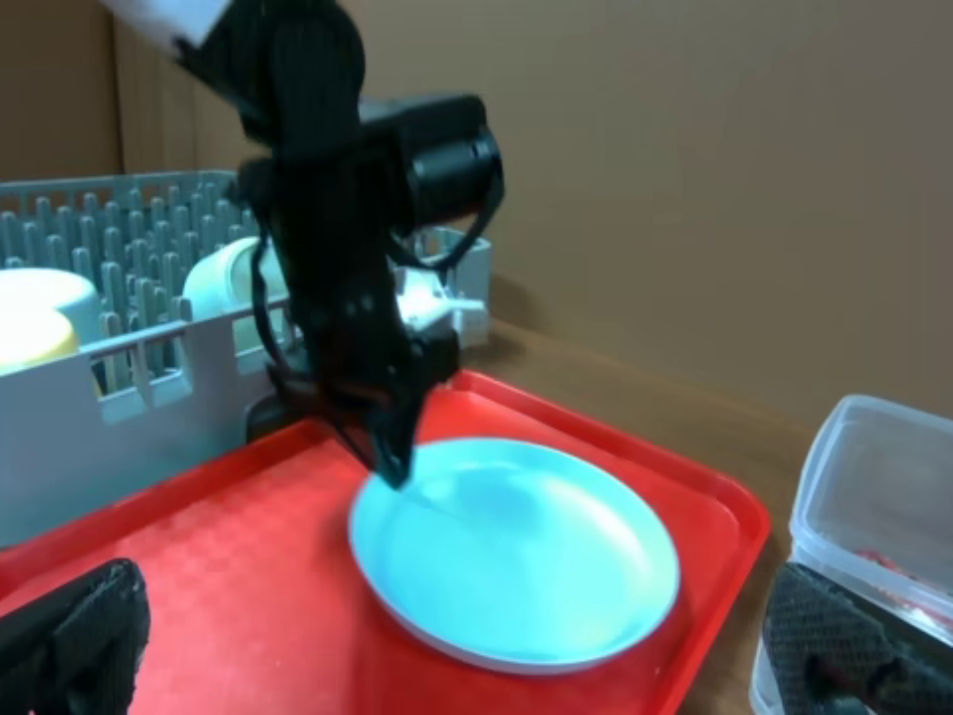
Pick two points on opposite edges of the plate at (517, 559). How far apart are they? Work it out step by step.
Actual span ≈ 18.3 cm
Edge pixels: (354, 504), (670, 609)
Span in the image = sqrt((670 - 354)^2 + (609 - 504)^2) = 333 px
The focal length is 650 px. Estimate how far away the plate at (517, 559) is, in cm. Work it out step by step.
Depth = focal length * actual span / span in the image = 650 * 18.3 / 333 = 35.7 cm
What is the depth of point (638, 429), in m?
0.54
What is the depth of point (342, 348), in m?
0.33
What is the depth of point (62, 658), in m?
0.07
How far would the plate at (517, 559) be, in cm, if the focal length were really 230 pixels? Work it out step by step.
Depth = focal length * actual span / span in the image = 230 * 18.3 / 333 = 12.6 cm
